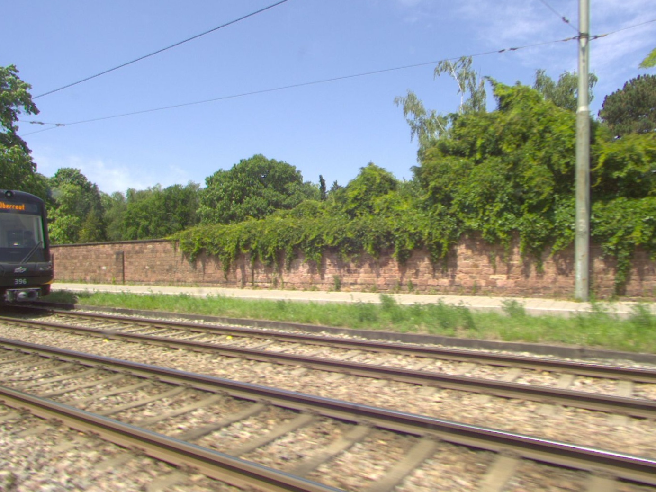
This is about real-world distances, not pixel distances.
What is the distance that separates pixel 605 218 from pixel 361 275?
752 centimetres

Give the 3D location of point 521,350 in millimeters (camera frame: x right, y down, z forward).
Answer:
(3013, 1556, 7089)

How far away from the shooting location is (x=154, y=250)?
2223cm

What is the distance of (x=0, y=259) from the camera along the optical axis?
12.9 m

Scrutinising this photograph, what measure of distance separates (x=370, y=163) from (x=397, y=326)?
9737 mm

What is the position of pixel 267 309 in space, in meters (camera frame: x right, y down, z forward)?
(-1.45, 1.47, 11.15)

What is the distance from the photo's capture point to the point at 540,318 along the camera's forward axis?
28.8ft

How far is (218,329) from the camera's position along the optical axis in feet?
32.4

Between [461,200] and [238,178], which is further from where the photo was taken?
[238,178]

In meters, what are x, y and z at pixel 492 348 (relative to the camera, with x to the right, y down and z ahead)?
(2.65, 1.58, 7.35)

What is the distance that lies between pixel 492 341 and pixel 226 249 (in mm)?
13229

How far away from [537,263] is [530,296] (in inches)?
37.2

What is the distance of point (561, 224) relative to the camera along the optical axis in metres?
12.6

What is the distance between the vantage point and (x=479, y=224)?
1376cm

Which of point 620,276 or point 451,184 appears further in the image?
point 451,184

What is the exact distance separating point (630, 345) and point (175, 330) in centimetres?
879

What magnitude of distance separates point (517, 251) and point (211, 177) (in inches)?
2642

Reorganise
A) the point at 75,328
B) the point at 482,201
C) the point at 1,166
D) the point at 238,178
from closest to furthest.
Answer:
1. the point at 75,328
2. the point at 482,201
3. the point at 1,166
4. the point at 238,178

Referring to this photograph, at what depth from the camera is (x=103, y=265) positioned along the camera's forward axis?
80.6ft

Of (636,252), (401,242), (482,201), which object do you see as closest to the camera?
(636,252)

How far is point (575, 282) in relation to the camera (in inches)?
496

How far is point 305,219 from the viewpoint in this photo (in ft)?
58.9

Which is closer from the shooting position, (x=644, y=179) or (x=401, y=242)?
(x=644, y=179)
